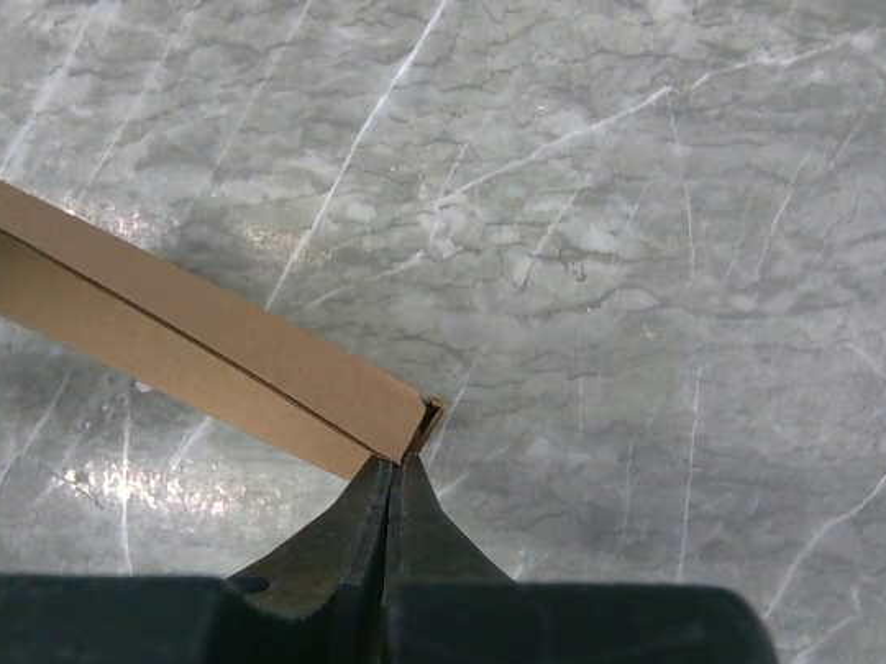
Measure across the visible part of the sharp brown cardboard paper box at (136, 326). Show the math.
True size ≈ 2.7 cm
Opposite edges: (117, 367), (168, 262)
Size in the image = √((168 - 117)² + (367 - 262)²) = 117 px
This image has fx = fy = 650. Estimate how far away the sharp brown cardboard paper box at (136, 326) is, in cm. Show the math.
Depth = focal length · true size / size in the image = 650 · 2.7 / 117 = 15.0 cm
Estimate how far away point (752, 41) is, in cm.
22.8
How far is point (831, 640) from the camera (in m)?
0.241
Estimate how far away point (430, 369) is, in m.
0.233
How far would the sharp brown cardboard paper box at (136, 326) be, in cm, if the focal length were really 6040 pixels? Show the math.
Depth = focal length · true size / size in the image = 6040 · 2.7 / 117 = 139.4 cm
